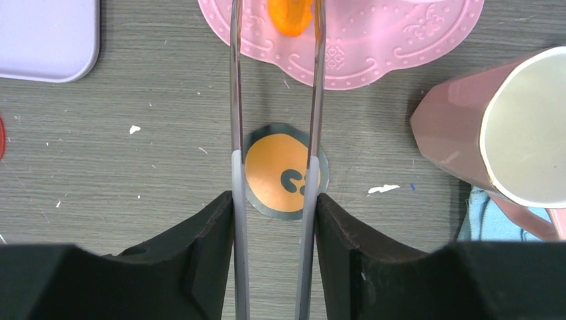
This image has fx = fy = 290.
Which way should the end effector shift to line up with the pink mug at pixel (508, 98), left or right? right
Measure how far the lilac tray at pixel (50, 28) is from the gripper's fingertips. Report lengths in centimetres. 25.2
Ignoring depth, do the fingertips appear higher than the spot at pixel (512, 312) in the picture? Yes.
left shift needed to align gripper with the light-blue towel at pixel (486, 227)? No.
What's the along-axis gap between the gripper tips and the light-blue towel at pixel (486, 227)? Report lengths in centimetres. 3.2
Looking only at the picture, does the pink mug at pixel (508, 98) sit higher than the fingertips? Yes.
